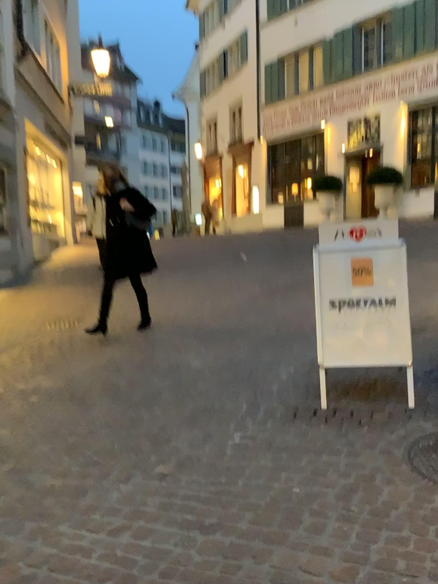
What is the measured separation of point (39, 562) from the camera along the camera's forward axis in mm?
2235

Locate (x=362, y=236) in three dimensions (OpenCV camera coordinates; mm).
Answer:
(865, -336, 3737)

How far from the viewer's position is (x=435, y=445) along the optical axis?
298 cm

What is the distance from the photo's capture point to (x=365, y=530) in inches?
89.2

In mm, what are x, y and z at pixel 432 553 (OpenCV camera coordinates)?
(734, 899, 2093)

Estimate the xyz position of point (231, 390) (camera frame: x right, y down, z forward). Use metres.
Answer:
(0.08, 0.65, 4.07)

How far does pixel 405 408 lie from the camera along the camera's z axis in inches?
138

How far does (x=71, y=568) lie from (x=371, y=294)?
90.3 inches

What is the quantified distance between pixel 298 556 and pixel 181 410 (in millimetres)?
1714

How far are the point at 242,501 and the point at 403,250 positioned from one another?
75.2 inches

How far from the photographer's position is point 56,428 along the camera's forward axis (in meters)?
3.64

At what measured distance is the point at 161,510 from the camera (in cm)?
255

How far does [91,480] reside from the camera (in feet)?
9.50

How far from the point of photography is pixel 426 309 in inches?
154

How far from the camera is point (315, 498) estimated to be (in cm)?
254

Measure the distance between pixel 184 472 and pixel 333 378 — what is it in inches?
52.9
